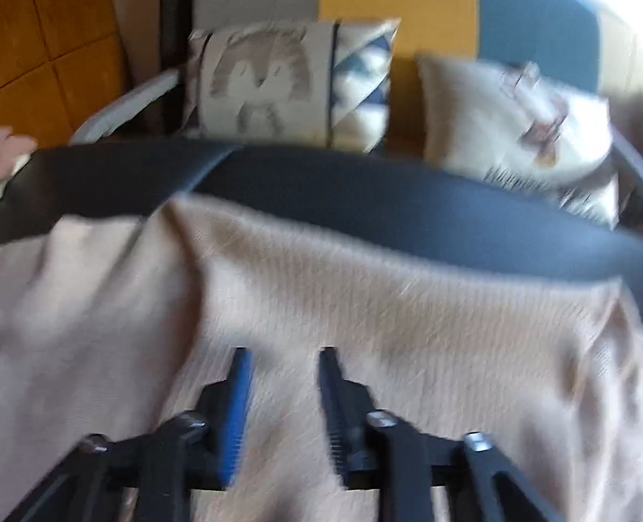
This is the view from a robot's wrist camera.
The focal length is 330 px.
[request] Length of the straight line joining the spot at (212, 90) and the dark table near (339, 184) in meters? A rough figure will do. Digits only.
[reply] 0.57
[request] I need to know which of the dark table near (339, 184) and the beige knit sweater near (339, 302) is farther from the camera.
[reply] dark table
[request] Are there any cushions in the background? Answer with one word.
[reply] Yes
[request] Tell me how far it is between the beige knit sweater near (339, 302) and the patterned cushion near (286, 79). [meters] A rough figure will do. Digits only.
[reply] 0.62
[request] Quick check: how far is the spot at (355, 294) from the spot at (57, 281) in meters? A rough figure will do. Digits only.
[reply] 0.21
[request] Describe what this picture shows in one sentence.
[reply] A black gripper is held over a beige knitted garment or cloth on a dark surface, with printed cushions on a seat in the background.
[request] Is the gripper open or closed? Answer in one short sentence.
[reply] The gripper is open.
